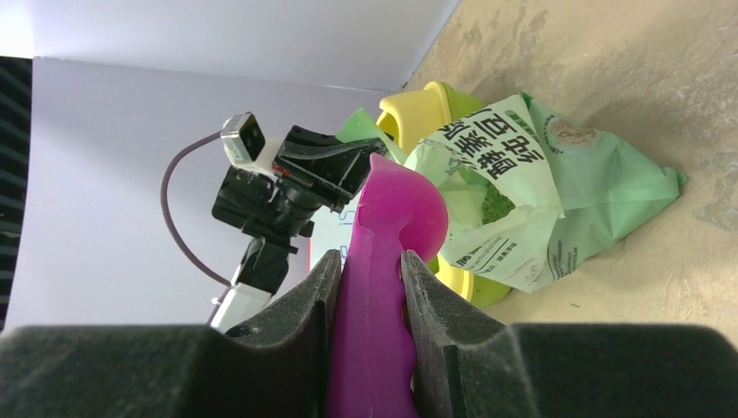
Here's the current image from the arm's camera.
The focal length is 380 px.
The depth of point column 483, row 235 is 28.8 centimetres.
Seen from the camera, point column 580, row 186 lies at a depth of 30.8 centimetres.
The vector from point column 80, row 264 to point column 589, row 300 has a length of 100.5 centimetres.
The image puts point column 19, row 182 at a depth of 282.0 centimetres.
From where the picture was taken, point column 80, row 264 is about 84.9 centimetres away.
